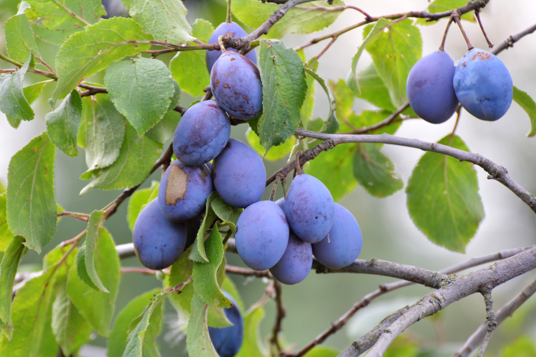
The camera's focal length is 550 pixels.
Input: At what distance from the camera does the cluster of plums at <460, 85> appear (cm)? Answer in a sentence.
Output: The depth of the cluster of plums at <460, 85> is 31.8 cm.
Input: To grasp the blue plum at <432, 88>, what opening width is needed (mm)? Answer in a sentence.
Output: The true width of the blue plum at <432, 88> is 29 mm.
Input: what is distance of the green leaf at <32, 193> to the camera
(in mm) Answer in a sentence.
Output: The distance between the lens and the green leaf at <32, 193> is 322 mm.
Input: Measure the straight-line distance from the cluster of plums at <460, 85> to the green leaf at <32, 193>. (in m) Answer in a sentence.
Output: The segment joining the cluster of plums at <460, 85> and the green leaf at <32, 193> has a length of 0.256 m.
